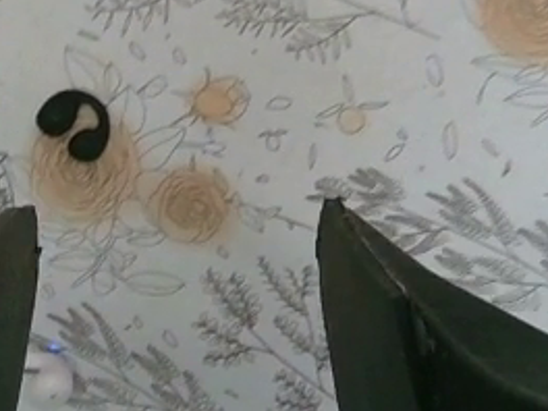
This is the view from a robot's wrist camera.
(1) Check whether the distance from the camera to the spot at pixel x=121, y=71 exceeds 200 mm.
Solution: Yes.
(2) How far is the spot at pixel x=34, y=77 located from the spot at pixel x=453, y=44? No need to be exact.
Solution: 150 mm.
(3) How far into the scene is the spot at pixel x=453, y=44, counting from the camera? No need to be exact.
Solution: 288 mm.
(4) What's the depth of the spot at pixel x=34, y=77 in this frame? No need to be exact.
Solution: 290 mm.
(5) please estimate depth for the spot at pixel x=75, y=385
No need to be exact.
Solution: 300 mm.
